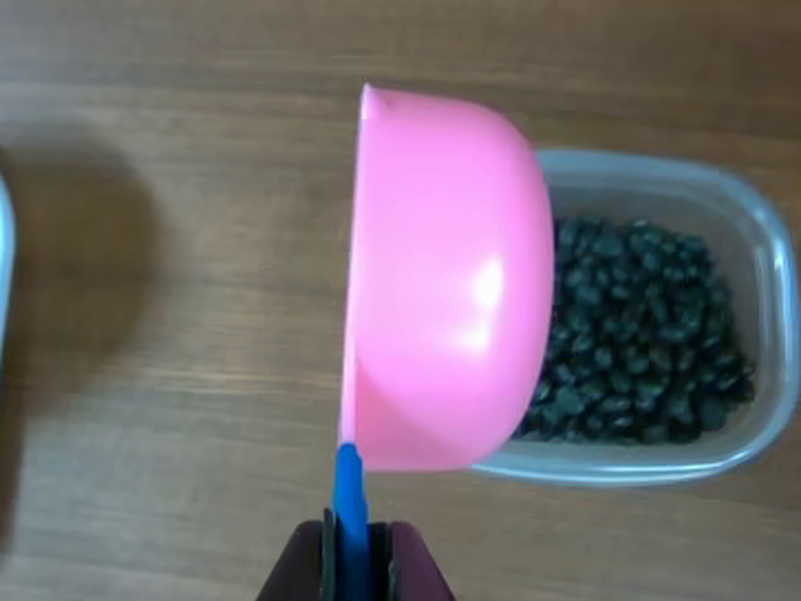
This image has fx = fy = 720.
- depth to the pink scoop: 107 millimetres
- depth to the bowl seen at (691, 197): 275 millimetres
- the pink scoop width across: 31 millimetres
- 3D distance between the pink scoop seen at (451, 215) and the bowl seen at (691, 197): 206 millimetres
